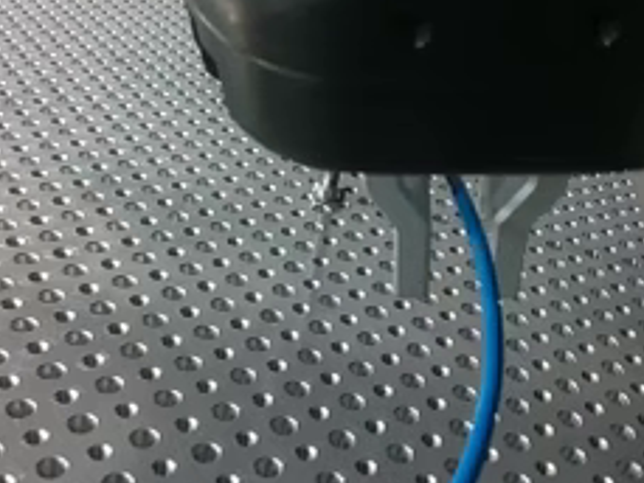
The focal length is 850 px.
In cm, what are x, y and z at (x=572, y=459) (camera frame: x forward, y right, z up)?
(29.6, 8.8, -7.7)

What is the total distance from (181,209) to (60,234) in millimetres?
58

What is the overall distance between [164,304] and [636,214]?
28.4 cm

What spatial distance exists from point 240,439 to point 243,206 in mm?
158

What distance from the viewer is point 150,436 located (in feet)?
0.903

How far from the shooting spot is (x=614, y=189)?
1.664 feet

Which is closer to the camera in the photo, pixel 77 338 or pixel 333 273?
pixel 77 338

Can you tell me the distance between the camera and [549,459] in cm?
28.9

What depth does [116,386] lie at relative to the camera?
295 millimetres

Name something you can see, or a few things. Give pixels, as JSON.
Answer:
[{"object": "blue cable", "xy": [485, 402]}]

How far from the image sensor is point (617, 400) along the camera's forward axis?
1.078 feet

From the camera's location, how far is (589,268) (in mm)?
414

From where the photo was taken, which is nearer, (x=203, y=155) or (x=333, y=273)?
(x=333, y=273)

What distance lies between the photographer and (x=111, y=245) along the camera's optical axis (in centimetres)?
36.8

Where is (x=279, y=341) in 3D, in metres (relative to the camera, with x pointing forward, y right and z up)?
(0.326, -0.016, -0.038)

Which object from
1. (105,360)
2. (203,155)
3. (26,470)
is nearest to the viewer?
(26,470)

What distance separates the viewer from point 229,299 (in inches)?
13.64

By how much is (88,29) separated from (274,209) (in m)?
0.268
